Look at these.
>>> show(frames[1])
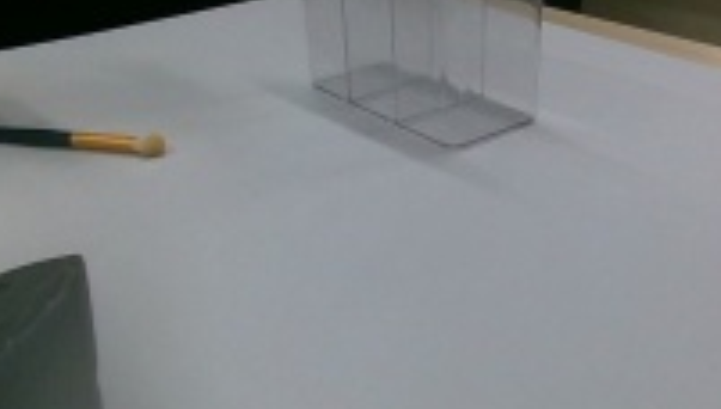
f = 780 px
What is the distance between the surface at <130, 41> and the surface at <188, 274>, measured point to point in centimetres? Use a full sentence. The straight-line distance between the surface at <130, 41> and the surface at <188, 274> is 32.7 cm.
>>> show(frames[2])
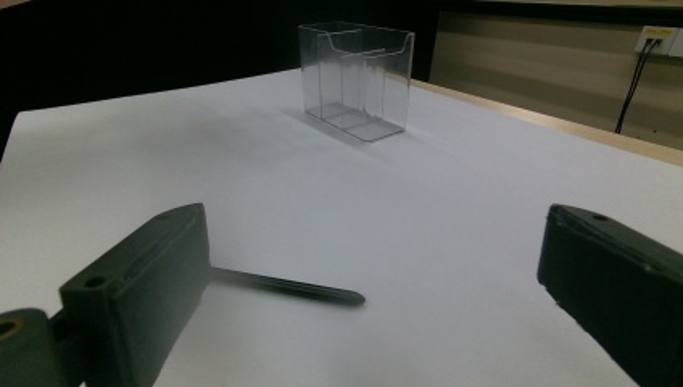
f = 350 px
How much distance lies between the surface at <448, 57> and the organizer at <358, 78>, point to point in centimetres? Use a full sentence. As the crow flies, the surface at <448, 57> to the organizer at <358, 78> is 134.8 cm.
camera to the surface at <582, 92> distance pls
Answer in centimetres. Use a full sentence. In this image, the depth of the surface at <582, 92> is roughly 125.1 cm.
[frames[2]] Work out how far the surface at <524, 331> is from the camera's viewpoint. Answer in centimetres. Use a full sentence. From the look of it, the surface at <524, 331> is 16.9 cm from the camera.
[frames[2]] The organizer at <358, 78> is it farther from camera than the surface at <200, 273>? yes
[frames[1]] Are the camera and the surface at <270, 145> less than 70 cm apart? yes
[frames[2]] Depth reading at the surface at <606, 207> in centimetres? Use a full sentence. The image puts the surface at <606, 207> at a depth of 25.8 cm.
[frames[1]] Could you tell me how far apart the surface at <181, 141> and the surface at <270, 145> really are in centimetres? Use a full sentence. The real-world distance between the surface at <181, 141> and the surface at <270, 145> is approximately 4.8 cm.
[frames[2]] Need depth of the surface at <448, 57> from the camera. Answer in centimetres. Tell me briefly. The surface at <448, 57> sits 151.1 cm from the camera.
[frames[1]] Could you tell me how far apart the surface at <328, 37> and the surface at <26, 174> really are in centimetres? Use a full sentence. The distance separating the surface at <328, 37> and the surface at <26, 174> is roughly 16.3 cm.
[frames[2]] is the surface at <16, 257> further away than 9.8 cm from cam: yes
